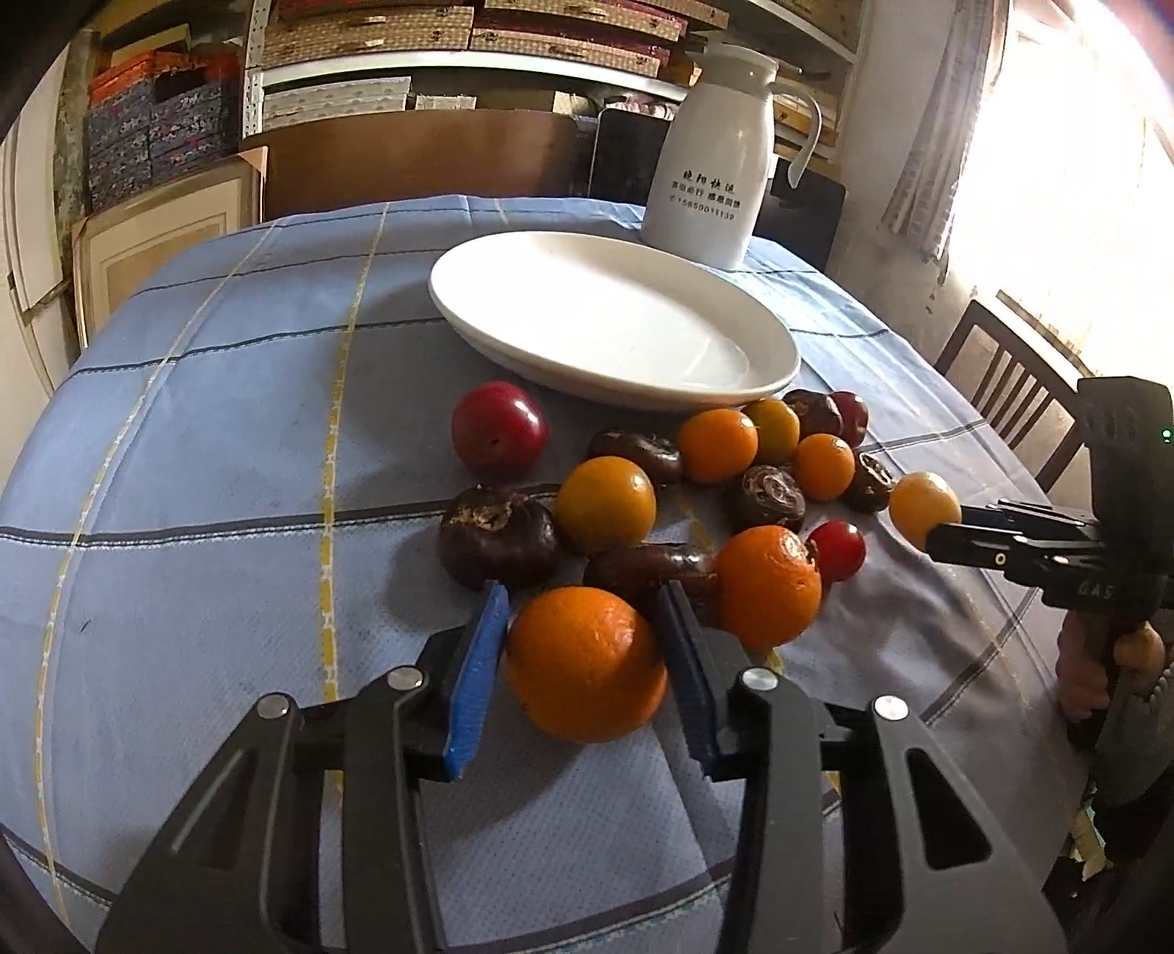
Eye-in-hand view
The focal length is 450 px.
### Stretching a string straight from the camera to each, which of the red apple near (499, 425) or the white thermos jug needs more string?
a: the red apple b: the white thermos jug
b: the white thermos jug

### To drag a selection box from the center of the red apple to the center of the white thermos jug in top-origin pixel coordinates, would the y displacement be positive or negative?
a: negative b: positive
a: negative

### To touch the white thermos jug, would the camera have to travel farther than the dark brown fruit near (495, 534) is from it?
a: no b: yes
b: yes

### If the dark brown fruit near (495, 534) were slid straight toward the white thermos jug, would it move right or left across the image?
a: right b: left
a: right

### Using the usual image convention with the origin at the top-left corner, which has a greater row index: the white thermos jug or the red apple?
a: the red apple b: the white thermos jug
a: the red apple

